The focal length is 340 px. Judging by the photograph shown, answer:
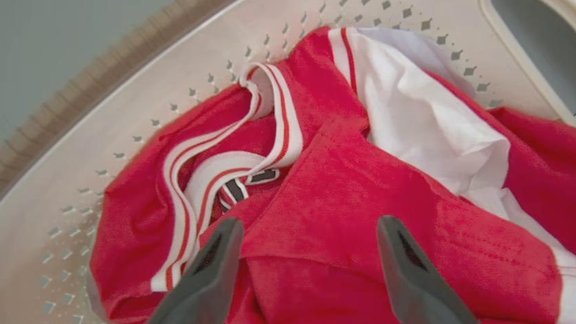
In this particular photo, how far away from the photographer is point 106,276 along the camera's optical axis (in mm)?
186

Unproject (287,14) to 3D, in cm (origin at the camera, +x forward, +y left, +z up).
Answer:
(18.9, 0.0, 7.9)

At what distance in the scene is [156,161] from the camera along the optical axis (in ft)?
0.640

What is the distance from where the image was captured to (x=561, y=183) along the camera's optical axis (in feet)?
0.538

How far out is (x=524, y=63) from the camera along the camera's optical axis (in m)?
0.175

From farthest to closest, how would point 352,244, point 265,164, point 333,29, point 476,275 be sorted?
point 333,29 > point 265,164 > point 352,244 > point 476,275

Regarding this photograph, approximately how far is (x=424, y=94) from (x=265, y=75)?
93mm

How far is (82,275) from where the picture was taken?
0.190 meters

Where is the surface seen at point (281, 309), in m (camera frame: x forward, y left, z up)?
(0.161, 0.003, -0.074)

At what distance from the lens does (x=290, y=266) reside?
0.531 feet

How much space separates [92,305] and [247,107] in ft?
0.476

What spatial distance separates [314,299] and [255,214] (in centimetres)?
5.3

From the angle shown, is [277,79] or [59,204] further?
[277,79]

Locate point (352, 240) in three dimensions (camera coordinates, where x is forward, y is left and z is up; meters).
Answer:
(0.161, -0.032, -0.038)

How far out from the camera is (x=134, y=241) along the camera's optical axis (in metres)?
0.192

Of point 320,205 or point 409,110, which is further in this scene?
point 409,110

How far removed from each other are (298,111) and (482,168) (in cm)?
10.9

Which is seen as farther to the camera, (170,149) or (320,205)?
(170,149)

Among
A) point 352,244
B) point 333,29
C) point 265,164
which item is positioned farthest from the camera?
point 333,29

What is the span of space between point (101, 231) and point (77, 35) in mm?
190

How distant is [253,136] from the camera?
0.198m

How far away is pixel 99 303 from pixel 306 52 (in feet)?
0.623

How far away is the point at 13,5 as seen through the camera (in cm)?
29.1
